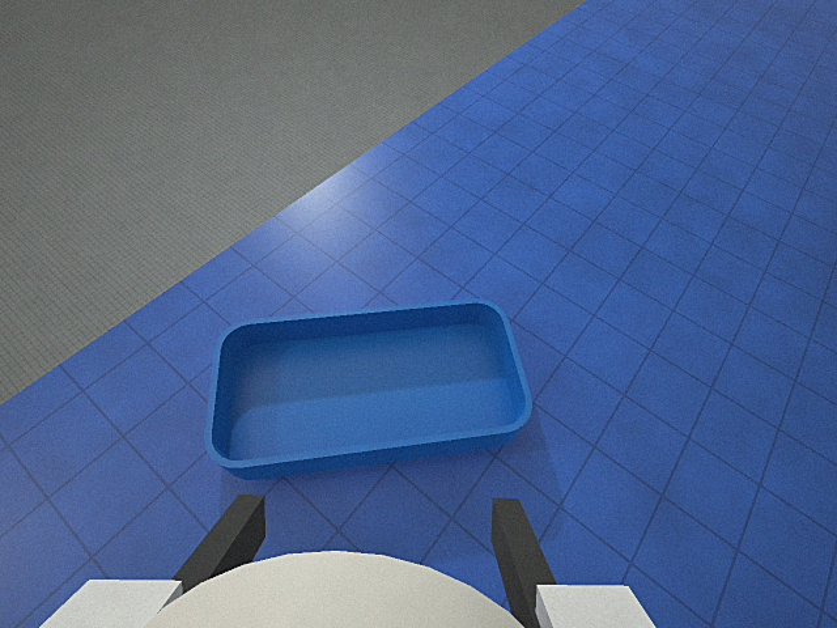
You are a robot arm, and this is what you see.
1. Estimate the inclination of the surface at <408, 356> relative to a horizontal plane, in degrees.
0
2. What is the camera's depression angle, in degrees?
57
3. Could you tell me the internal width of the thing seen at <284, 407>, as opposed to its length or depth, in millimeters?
99
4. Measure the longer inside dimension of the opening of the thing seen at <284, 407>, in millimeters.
209
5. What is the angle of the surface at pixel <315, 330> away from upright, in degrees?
0
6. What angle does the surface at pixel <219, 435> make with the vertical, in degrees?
0
